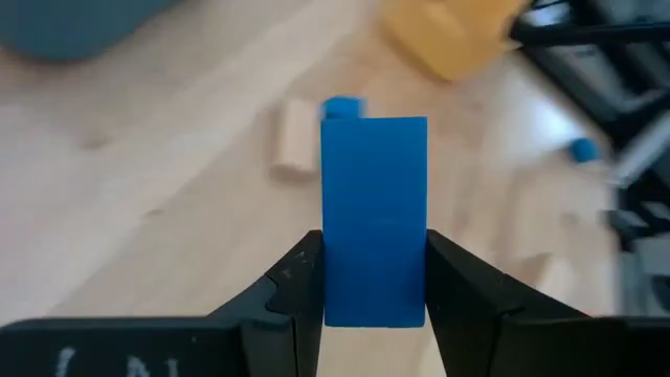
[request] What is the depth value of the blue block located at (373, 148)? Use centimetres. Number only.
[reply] 9.1
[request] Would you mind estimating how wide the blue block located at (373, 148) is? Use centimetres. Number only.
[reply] 2.8
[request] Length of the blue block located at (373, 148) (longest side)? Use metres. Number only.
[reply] 0.056
